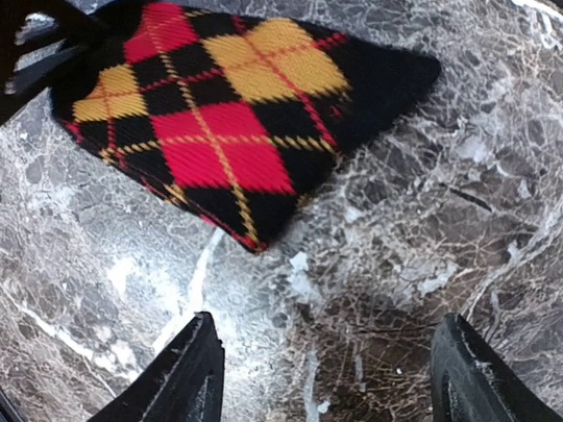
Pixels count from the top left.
1. How should I move, left or right, to get my gripper in line with the argyle sock? Reply in plain English.
Left, no doubt.
2. What's the remaining forward stroke to the argyle sock? Round it. Reply in plain English.
About 7 cm, forward only.
